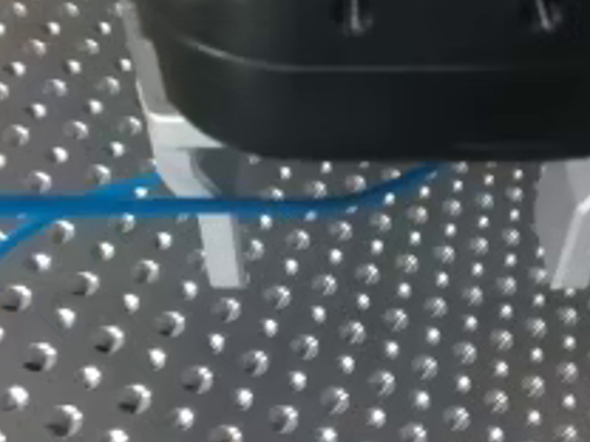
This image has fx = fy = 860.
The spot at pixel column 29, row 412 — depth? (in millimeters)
Around 230 mm.
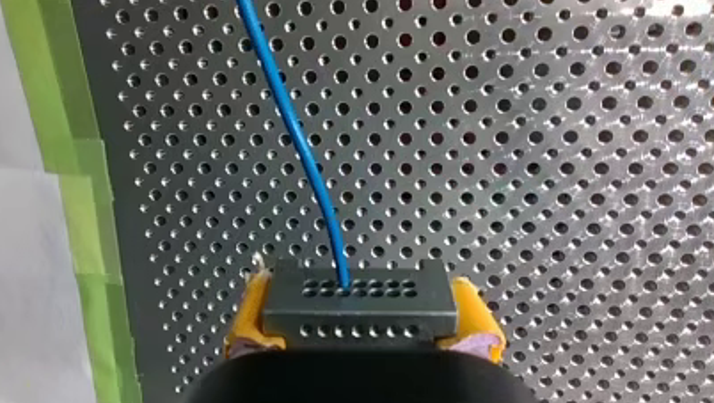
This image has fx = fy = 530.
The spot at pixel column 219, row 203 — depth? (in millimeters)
Around 382 mm.
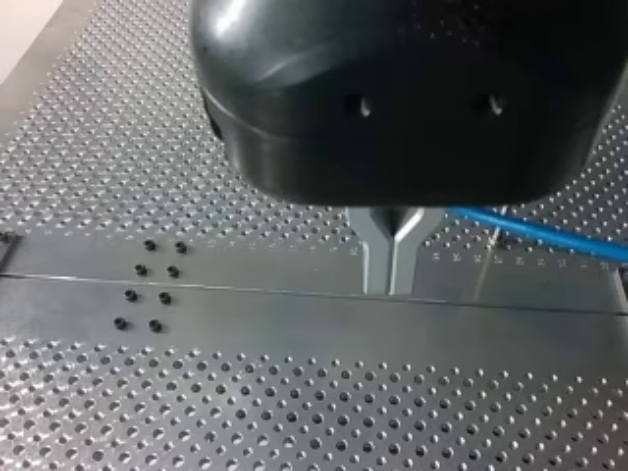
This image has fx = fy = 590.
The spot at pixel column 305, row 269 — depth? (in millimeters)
Around 563 mm.
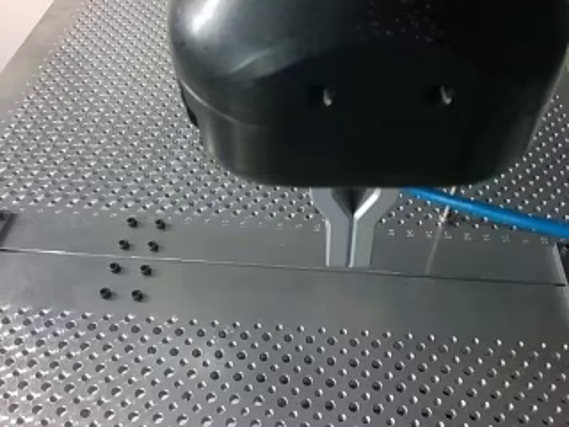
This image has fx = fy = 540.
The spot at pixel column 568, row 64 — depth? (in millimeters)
Around 774 mm.
